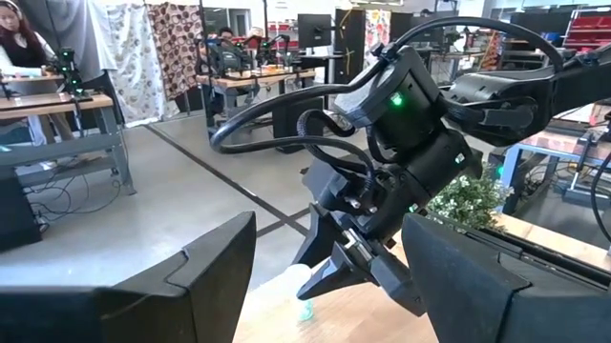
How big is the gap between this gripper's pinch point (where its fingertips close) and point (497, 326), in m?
0.056

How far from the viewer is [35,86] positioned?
2.319 meters

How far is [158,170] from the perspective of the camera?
331.7cm

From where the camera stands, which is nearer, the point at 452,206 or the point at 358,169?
the point at 358,169

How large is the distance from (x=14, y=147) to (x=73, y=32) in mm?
2255

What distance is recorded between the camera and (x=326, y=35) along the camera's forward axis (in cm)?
434.6

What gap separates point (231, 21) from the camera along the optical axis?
4626 mm

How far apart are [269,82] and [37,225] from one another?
2.492 meters

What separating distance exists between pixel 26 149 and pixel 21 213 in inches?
18.11

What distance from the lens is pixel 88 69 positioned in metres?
3.963

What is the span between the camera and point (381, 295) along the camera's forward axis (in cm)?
35.8

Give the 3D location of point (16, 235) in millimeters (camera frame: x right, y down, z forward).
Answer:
(-2025, 432, 2132)

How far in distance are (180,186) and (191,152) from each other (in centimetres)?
92.8

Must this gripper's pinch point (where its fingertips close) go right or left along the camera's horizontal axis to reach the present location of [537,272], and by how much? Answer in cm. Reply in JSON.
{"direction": "right", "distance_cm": 3.9}

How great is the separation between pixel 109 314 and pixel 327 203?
0.242 m

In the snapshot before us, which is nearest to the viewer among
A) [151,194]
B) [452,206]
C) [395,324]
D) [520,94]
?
[520,94]

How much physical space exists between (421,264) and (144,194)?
3.107 meters

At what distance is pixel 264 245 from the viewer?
210.9cm

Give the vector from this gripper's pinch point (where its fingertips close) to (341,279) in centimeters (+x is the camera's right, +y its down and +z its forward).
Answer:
(2.2, 8.0, 17.9)

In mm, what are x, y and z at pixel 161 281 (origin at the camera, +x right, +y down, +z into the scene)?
(-28, 21, 60)

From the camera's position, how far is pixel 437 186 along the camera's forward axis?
27.2 centimetres

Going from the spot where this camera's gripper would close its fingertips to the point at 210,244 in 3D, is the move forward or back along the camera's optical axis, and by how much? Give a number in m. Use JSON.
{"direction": "back", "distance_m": 0.030}

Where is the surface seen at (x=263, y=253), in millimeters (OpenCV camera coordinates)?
(-291, 525, 2024)

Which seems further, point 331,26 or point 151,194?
point 331,26

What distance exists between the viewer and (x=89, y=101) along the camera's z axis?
2.196 meters

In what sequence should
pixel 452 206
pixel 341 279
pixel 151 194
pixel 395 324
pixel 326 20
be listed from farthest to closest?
pixel 326 20 > pixel 151 194 > pixel 452 206 > pixel 395 324 > pixel 341 279

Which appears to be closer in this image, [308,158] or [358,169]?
[358,169]
